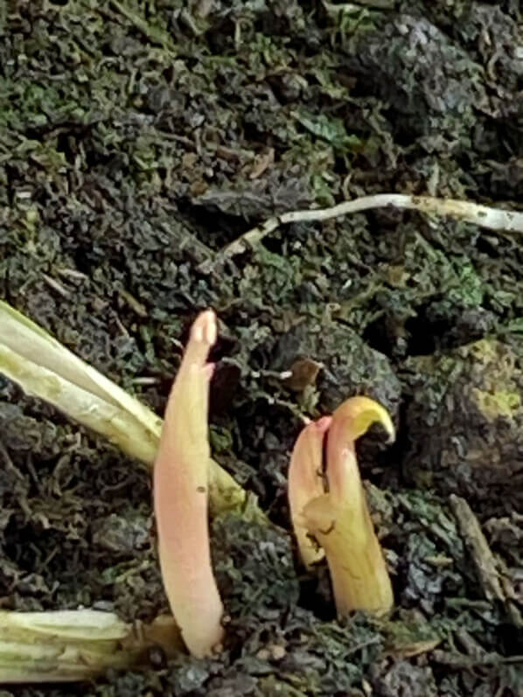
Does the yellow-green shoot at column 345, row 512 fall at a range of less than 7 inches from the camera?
Nope.
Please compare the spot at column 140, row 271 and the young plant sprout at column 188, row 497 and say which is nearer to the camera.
The young plant sprout at column 188, row 497.
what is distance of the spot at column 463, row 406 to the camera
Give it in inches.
11.1 inches.
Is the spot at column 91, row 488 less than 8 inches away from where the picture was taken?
Nope.
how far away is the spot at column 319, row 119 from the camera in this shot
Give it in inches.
12.8 inches.
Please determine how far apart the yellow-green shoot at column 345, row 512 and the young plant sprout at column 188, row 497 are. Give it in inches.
0.8 inches.
